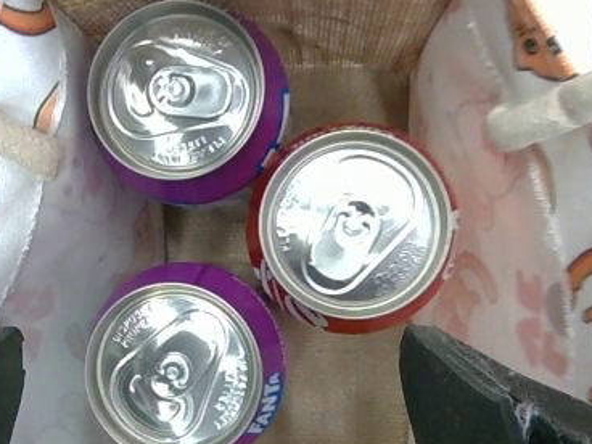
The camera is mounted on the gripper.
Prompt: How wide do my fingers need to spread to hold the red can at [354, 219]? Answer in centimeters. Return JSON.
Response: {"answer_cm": 5.9}

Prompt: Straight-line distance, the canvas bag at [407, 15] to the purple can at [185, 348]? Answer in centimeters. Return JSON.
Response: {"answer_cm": 12.2}

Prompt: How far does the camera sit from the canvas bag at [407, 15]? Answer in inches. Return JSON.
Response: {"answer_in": 7.7}

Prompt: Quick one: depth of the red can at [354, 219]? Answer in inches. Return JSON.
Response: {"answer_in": 7.0}

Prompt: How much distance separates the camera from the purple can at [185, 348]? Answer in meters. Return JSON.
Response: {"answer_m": 0.184}

